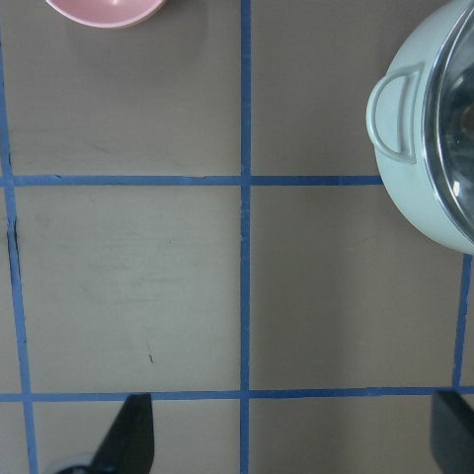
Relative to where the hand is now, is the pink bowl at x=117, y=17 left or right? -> left
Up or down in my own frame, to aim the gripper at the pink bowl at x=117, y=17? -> Up
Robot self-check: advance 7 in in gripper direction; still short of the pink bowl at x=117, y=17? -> Yes
